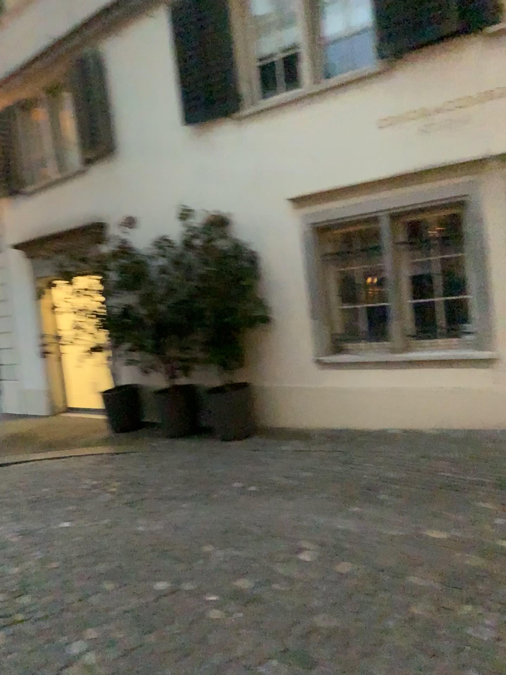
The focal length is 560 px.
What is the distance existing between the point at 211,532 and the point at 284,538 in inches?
19.4

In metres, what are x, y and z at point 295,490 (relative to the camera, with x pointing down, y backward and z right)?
(1.15, -4.03, 0.31)

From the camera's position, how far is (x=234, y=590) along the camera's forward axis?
2.73m

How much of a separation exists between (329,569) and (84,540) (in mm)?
1683

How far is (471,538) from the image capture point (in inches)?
117

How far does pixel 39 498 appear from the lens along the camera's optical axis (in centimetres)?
461

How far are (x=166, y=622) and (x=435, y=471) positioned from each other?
7.65 ft

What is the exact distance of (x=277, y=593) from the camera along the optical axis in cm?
266

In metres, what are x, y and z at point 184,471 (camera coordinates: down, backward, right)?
(1.22, -4.82, -0.58)

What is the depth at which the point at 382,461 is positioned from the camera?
448 cm

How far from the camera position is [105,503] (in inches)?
168

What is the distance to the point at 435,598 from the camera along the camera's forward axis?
96.3 inches

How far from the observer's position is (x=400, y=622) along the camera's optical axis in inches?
90.9

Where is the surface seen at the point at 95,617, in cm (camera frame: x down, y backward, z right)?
(136, -265, -74)

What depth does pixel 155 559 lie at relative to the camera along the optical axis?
320 cm
